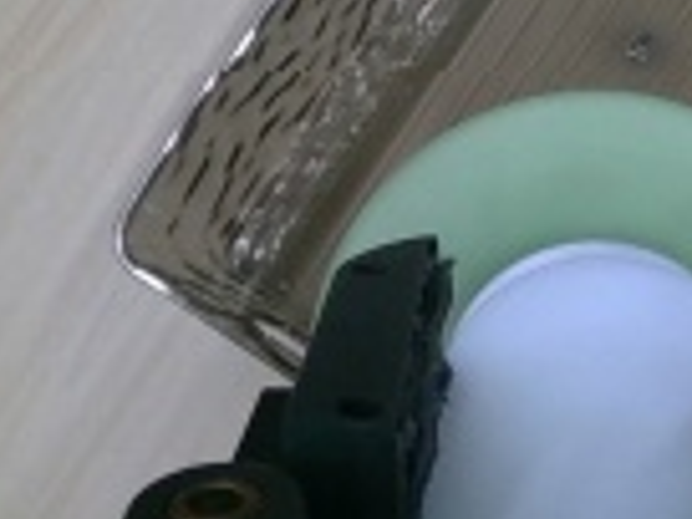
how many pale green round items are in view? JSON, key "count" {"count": 1}
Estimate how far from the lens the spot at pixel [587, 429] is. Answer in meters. 0.090m
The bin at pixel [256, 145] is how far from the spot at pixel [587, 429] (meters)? 0.246m
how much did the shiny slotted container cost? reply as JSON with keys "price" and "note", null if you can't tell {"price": null, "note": "can't tell the price from a photo"}
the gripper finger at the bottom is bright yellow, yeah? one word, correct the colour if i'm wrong Black
